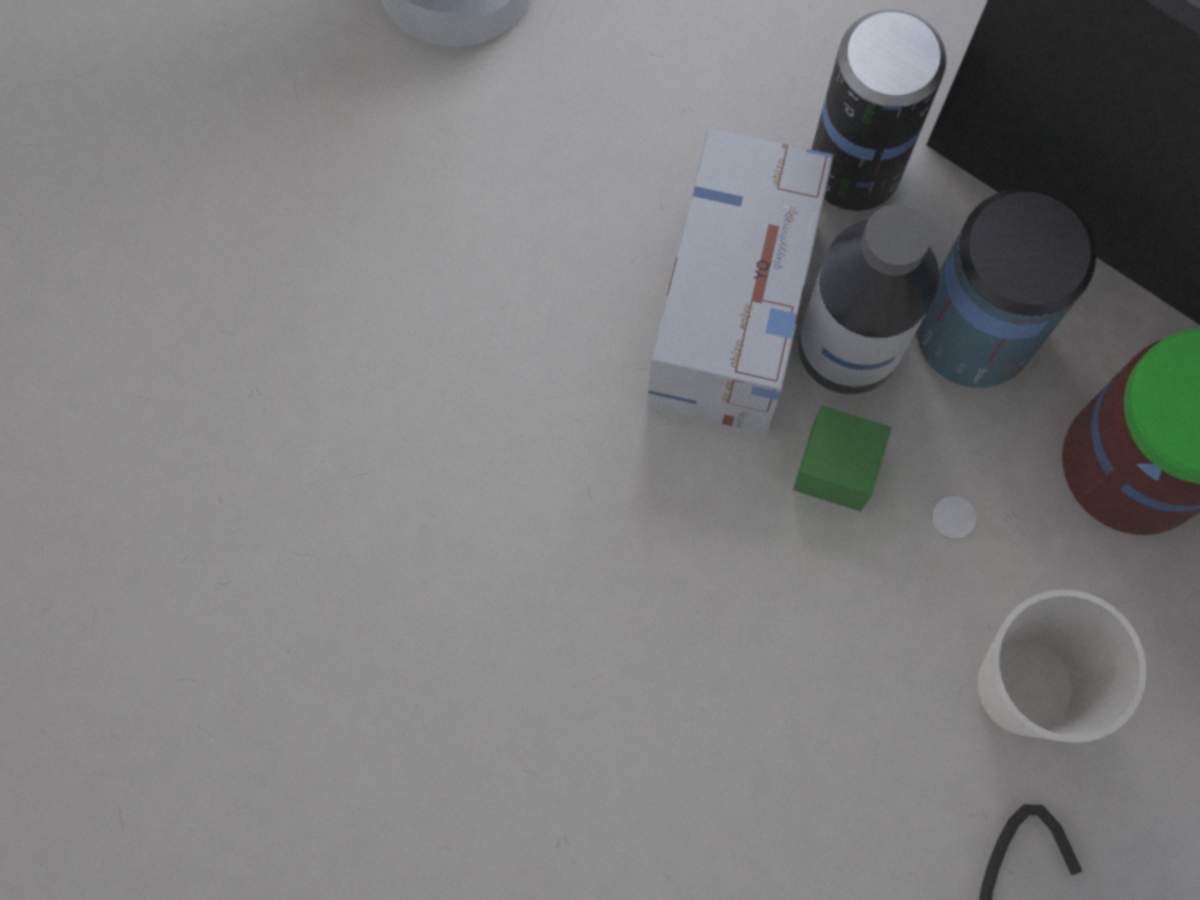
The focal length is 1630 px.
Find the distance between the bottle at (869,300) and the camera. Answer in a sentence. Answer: The z-distance from the camera to the bottle at (869,300) is 77 cm.
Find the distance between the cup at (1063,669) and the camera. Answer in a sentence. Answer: The z-distance from the camera to the cup at (1063,669) is 85 cm.
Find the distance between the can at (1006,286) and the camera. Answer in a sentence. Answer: The z-distance from the camera to the can at (1006,286) is 78 cm.
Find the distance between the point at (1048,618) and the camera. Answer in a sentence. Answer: The z-distance from the camera to the point at (1048,618) is 81 cm.
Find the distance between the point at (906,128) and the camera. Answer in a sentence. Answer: The z-distance from the camera to the point at (906,128) is 82 cm.
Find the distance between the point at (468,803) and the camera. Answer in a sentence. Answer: The z-distance from the camera to the point at (468,803) is 83 cm.
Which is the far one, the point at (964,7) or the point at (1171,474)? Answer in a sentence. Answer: Of the point at (964,7) and the point at (1171,474), the one with the larger depth is the point at (964,7).
